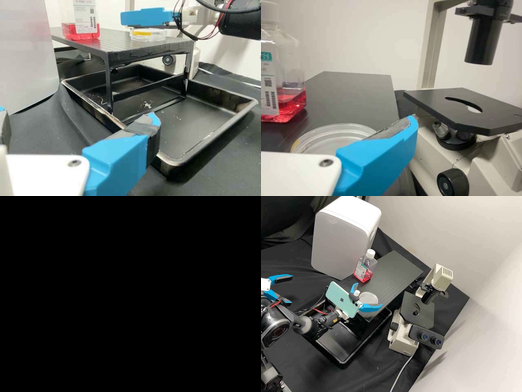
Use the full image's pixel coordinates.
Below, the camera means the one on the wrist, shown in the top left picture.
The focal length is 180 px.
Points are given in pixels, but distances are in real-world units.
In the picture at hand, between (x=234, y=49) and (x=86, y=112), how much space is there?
590mm

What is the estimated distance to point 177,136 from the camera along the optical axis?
34.9cm

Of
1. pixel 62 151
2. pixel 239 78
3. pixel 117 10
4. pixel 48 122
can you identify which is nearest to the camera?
pixel 62 151

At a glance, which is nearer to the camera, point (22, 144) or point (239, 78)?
point (22, 144)

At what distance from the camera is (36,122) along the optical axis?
1.274 ft

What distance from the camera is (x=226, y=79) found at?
0.614 meters

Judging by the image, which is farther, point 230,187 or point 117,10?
point 117,10

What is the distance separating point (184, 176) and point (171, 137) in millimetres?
89

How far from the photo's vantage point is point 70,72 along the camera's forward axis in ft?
2.260

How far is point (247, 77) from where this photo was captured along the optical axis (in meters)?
0.661

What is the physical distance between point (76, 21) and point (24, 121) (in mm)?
243

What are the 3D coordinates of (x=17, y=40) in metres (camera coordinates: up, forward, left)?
(0.121, 0.389, 0.236)

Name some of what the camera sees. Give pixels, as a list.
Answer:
- clear lid (146,30)

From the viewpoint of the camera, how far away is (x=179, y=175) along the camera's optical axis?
266 mm

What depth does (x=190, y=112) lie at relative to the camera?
16.95 inches

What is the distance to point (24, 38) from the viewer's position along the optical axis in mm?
401

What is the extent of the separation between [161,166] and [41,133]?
9.33 inches

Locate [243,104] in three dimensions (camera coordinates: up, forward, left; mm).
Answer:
(-13, 411, -253)
